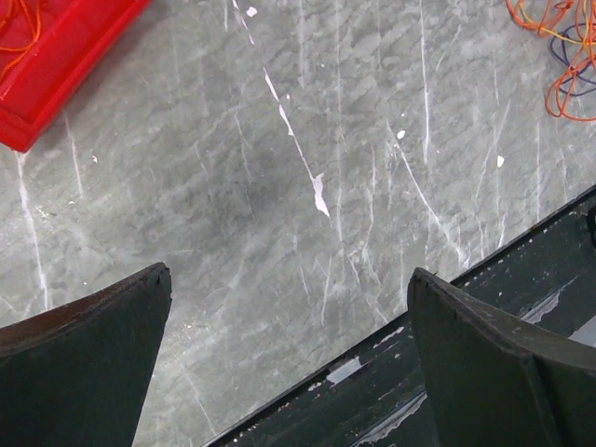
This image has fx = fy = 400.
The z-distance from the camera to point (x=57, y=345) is 8 centimetres.
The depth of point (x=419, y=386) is 34 centimetres.
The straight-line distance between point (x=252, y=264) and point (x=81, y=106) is 15 centimetres.
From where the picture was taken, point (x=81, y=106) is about 24 centimetres away.
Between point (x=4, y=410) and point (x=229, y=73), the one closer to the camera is point (x=4, y=410).
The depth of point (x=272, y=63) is 28 centimetres.
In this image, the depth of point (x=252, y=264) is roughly 29 centimetres.
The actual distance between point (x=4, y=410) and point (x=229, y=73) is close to 24 centimetres.
